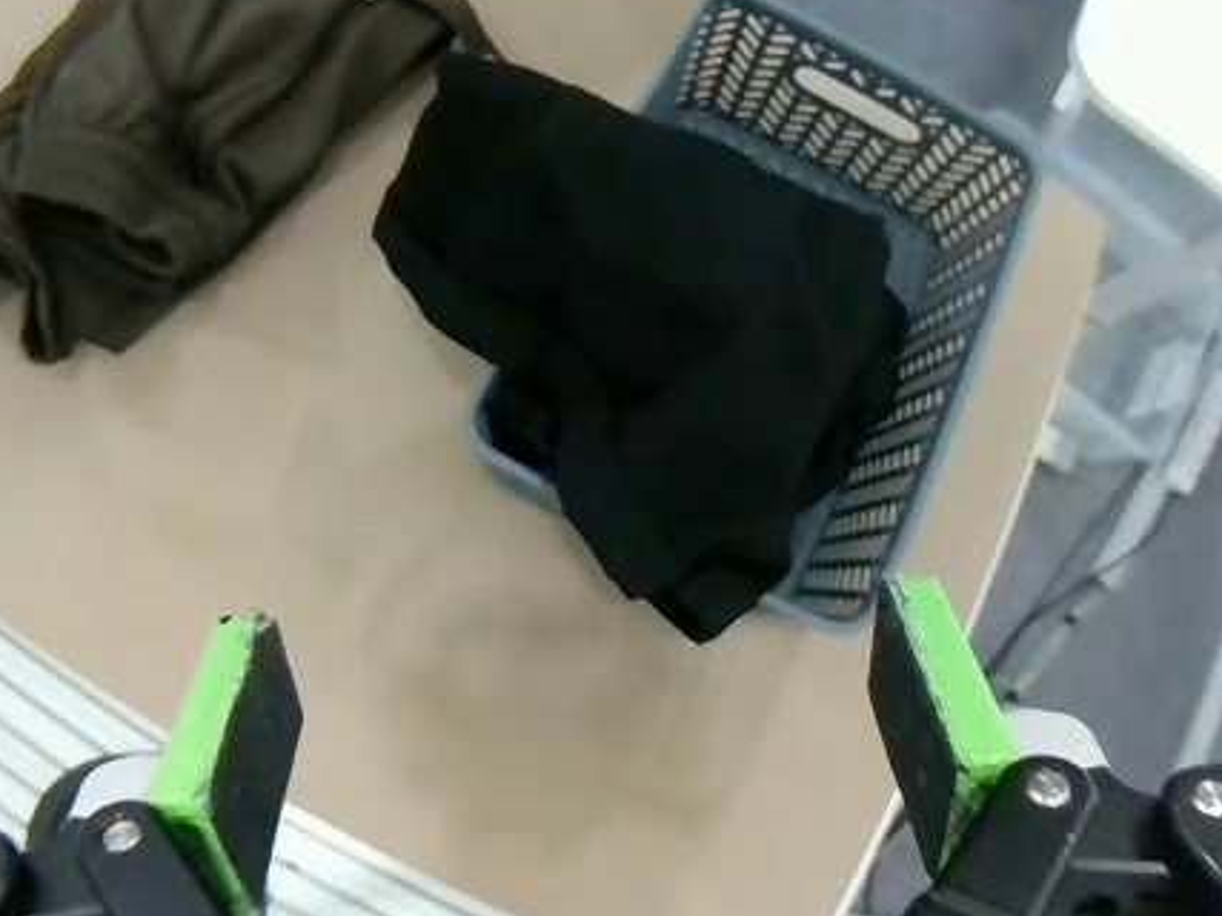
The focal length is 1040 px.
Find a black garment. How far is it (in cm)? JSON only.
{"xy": [645, 333], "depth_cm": 44.3}
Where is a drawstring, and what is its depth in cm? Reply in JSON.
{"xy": [433, 4], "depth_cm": 59.7}
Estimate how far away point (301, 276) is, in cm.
60.9
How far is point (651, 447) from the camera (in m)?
0.433
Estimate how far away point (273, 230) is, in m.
0.614
